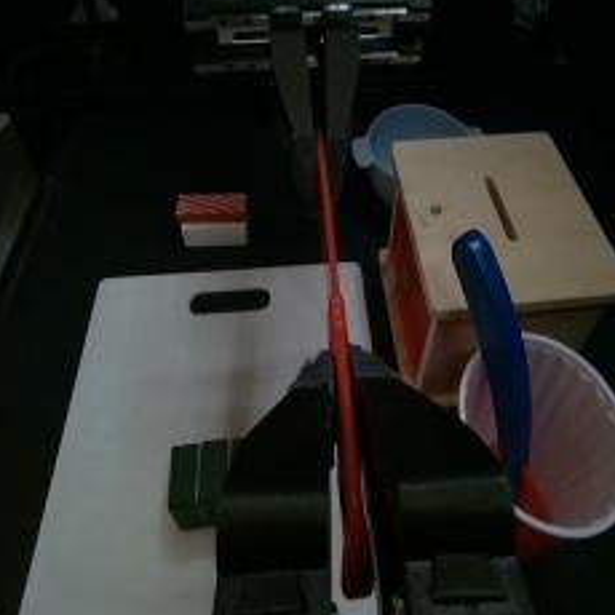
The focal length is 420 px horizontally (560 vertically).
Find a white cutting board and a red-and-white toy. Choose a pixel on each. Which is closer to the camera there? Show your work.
White cutting board: pixel (167, 383), depth ≈ 37.6 cm
Red-and-white toy: pixel (215, 223), depth ≈ 44.7 cm
Comparison: 37.6 < 44.7
Closer to the camera: white cutting board
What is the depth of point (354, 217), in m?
0.486
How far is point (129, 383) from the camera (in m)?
0.375
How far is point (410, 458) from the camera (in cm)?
7.9
